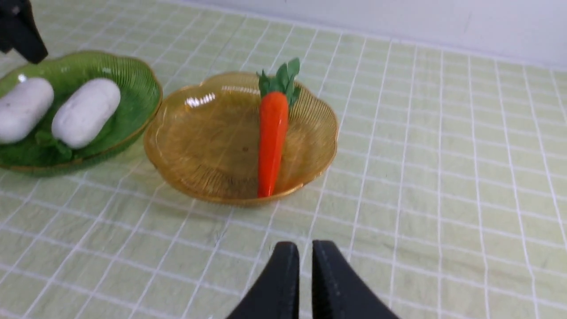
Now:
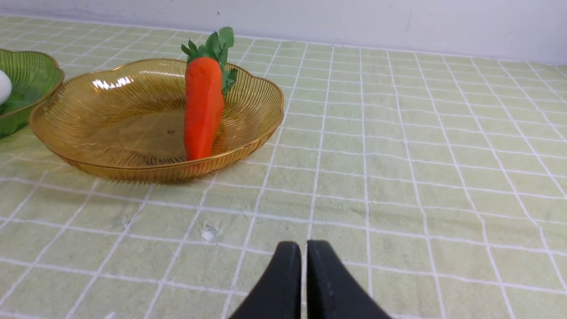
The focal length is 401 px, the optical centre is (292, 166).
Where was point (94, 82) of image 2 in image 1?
[186, 99]
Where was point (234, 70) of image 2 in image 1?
[298, 88]
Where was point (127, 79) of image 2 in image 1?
[211, 95]
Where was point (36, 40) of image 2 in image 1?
[124, 25]
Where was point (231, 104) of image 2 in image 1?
[293, 119]
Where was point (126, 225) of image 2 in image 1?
[217, 241]
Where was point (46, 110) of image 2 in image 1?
[153, 130]
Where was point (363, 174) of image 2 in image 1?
[396, 206]
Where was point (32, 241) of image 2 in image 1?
[154, 250]
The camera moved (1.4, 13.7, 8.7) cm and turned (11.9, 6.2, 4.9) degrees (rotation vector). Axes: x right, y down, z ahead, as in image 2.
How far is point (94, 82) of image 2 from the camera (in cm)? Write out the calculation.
Match in image 1: (186, 99)
Lens distortion: small
With the camera's turn undone = (186, 99) rotated by (-11.9, -6.2, -4.9) degrees = (137, 193)
Parallax in y = 193 - 82 = 111 px
Pixels from centre = 193 - 166 = 27 px
Depth = (focal length * move down - pixels from centre * move ahead) / parallax = (401 * 13.7 - 27 * 8.7) / 111 = (5493.7 - 234.9) / 111 = 5258.8 / 111 = 47.4 cm
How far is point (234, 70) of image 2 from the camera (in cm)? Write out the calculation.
Match in image 1: (298, 88)
Lens distortion: small
With the camera's turn undone = (298, 88) rotated by (-11.9, -6.2, -4.9) degrees = (252, 174)
Parallax in y = 174 - 70 = 104 px
Pixels from centre = 174 - 166 = 8 px
Depth = (focal length * move down - pixels from centre * move ahead) / parallax = (401 * 13.7 - 8 * 8.7) / 104 = (5493.7 - 69.6) / 104 = 5424.1 / 104 = 52.2 cm
